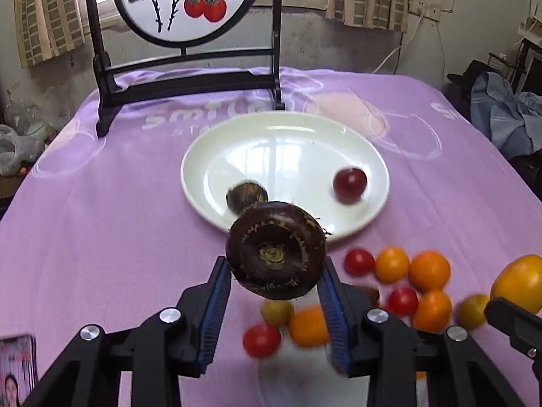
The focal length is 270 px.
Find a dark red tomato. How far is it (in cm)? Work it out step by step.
Position in the image: (349, 182)
Opposite edges: (349, 167), (349, 204)
Size in pixels = 204 - 167 = 37 px
Physical size ≈ 4.2 cm
Distance = focal length × physical size / size in pixels = 270 × 4.2 / 37 = 30.6 cm
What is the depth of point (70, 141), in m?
0.402
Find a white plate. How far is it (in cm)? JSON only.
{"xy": [290, 152], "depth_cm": 38.7}
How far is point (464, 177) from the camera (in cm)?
36.1
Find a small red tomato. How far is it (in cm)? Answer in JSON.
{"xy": [260, 340], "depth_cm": 18.8}
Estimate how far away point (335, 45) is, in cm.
102.3
